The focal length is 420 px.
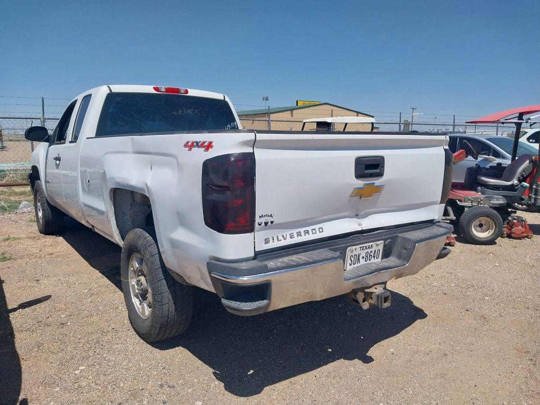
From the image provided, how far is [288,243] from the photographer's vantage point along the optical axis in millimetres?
2725

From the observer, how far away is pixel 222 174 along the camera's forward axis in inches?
96.6

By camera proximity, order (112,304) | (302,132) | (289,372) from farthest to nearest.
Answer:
(112,304), (289,372), (302,132)

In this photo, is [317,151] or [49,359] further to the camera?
[49,359]

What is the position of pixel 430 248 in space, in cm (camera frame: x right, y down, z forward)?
(126, 36, 333)

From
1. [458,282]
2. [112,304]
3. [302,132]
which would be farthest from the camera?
[458,282]

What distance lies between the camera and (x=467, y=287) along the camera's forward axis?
16.2ft

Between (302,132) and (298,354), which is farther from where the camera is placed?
(298,354)

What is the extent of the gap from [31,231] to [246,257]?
239 inches

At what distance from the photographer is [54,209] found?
21.9ft

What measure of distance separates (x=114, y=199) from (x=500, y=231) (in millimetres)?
5952

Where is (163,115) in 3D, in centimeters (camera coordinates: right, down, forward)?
(-122, -99, 484)

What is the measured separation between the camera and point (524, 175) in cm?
727

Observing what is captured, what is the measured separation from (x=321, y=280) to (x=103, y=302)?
262cm

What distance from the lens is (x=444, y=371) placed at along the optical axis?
321 centimetres

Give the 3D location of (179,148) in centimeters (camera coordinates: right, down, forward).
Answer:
(-58, -34, 271)

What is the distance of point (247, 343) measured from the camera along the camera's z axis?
11.7ft

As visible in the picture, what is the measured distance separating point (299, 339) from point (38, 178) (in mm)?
5263

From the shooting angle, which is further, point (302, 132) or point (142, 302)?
point (142, 302)

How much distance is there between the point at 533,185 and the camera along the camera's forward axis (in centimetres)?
702

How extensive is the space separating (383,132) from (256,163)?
3.70 ft

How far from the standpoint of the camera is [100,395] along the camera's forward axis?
2861mm

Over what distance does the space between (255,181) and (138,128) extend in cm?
262
